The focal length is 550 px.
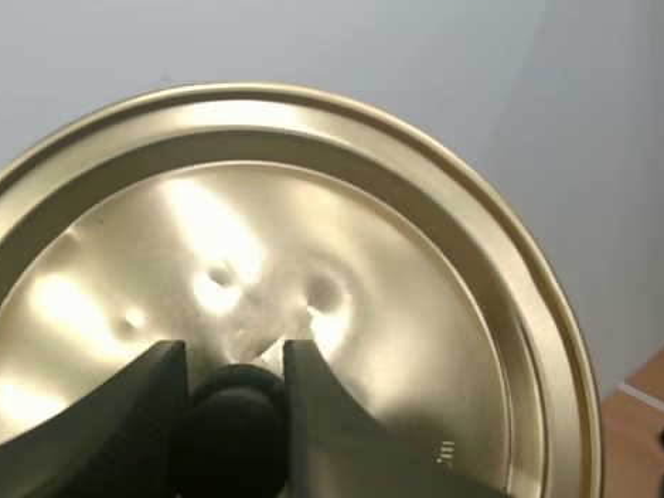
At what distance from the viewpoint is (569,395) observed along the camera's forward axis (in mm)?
135

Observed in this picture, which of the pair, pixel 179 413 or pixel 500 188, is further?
pixel 500 188

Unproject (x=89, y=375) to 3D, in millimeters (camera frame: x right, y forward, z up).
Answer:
(-59, 132, -31)

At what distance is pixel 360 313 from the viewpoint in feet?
0.46

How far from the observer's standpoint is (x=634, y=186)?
2.180 ft

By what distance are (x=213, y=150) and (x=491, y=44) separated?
0.47 meters

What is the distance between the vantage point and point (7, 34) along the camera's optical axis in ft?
1.14

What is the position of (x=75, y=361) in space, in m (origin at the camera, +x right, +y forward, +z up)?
(-0.063, 0.132, -0.028)

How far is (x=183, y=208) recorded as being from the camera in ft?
0.45

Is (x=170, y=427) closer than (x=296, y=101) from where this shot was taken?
Yes

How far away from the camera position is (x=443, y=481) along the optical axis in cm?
6.4

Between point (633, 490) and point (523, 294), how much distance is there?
2.002 ft

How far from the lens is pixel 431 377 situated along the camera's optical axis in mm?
141

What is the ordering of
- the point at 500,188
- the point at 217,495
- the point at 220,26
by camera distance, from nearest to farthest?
the point at 217,495 < the point at 220,26 < the point at 500,188

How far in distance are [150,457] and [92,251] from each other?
6.1cm

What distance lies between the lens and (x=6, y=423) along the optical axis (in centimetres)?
13.2

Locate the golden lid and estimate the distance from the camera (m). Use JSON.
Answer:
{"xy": [398, 255], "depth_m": 0.144}

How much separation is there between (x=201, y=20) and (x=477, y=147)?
294 mm
